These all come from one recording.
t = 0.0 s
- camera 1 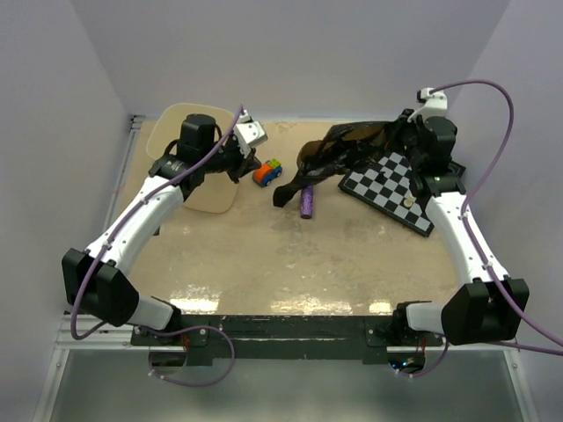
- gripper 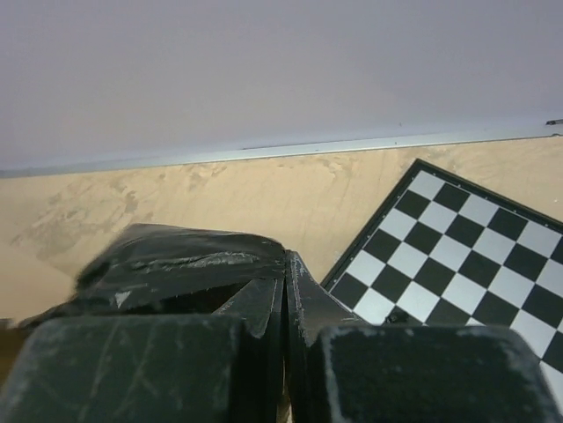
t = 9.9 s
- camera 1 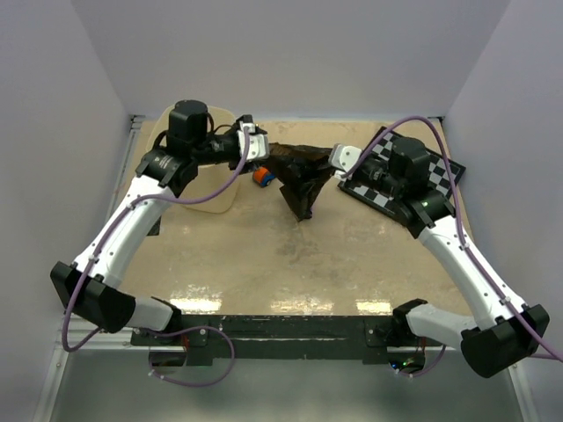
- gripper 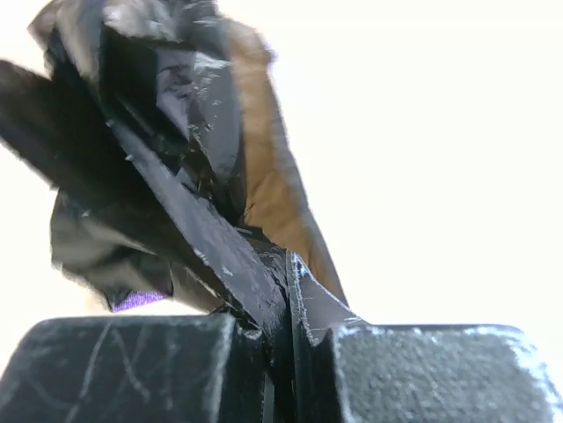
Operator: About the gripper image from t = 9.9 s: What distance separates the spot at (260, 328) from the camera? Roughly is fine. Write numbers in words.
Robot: seven centimetres
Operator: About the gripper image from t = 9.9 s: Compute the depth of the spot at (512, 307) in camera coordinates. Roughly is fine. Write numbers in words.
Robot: fifty centimetres
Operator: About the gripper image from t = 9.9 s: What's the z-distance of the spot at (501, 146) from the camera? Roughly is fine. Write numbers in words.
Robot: forty-eight centimetres
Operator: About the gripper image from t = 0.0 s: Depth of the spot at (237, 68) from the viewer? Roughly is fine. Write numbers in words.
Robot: forty-eight centimetres
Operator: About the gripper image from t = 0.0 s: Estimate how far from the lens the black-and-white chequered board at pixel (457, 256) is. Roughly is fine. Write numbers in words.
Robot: forty-one centimetres
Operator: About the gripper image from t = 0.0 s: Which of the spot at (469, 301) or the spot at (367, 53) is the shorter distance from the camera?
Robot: the spot at (469, 301)
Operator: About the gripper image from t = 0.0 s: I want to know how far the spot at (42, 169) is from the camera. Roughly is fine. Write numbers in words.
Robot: seventy-two centimetres
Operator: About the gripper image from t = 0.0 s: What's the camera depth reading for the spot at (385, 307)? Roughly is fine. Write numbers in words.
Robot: forty centimetres
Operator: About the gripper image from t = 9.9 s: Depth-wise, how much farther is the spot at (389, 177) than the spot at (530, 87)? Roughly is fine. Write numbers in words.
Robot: fifteen centimetres
